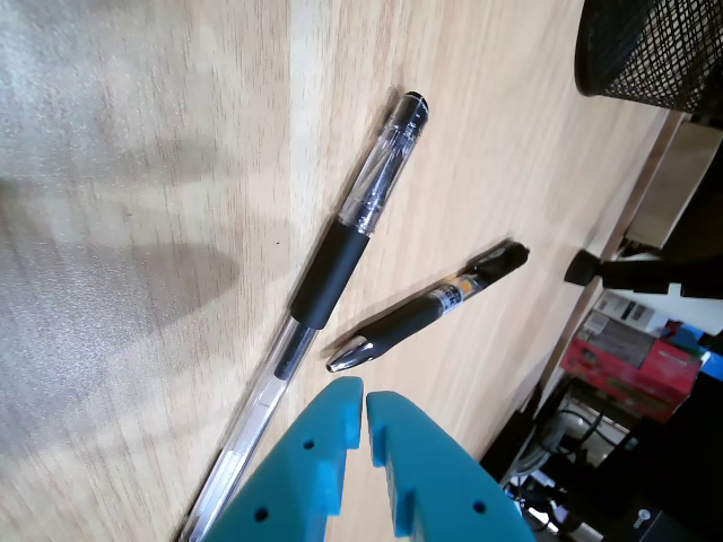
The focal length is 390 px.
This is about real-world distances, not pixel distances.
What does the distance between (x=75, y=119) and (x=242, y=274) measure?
0.056 m

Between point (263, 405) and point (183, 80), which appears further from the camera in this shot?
point (263, 405)

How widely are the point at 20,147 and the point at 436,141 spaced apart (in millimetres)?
136

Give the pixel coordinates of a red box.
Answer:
[626,363]

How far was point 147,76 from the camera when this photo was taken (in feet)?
0.267

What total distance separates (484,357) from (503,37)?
233 millimetres

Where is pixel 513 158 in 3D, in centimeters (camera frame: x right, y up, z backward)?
(9.8, 7.4, -21.1)

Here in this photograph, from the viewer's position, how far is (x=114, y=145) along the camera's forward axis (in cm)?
8.3

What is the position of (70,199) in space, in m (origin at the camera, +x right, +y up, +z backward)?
(-0.054, 0.020, -0.082)

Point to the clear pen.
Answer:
(333,264)

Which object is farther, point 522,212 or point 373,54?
point 522,212

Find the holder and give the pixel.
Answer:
(650,51)

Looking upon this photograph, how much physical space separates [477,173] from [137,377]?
170 millimetres

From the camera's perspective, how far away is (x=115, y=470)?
0.397ft

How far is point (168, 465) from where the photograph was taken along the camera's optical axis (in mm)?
135

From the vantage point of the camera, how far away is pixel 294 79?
0.104m

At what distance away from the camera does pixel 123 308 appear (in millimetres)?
100

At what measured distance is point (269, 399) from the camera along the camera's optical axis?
14.6 centimetres

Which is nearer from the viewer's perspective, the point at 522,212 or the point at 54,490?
the point at 54,490

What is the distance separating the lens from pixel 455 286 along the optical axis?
21.0 centimetres
